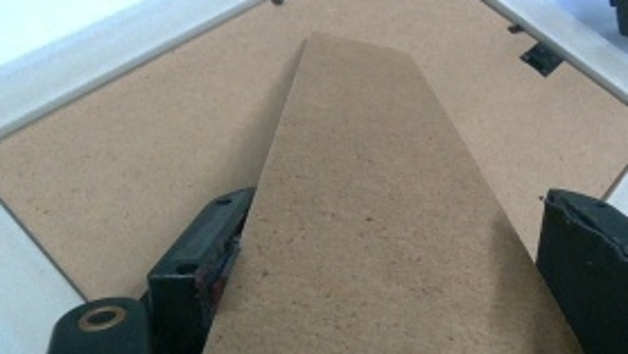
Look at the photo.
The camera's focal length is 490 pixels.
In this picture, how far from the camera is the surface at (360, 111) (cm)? 15.6 centimeters
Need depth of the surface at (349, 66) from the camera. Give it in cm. 18.6 centimeters
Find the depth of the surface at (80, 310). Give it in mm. 70 millimeters
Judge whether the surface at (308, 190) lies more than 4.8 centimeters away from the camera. yes
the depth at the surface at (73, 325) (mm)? 66 millimeters
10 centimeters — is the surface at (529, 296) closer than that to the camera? yes
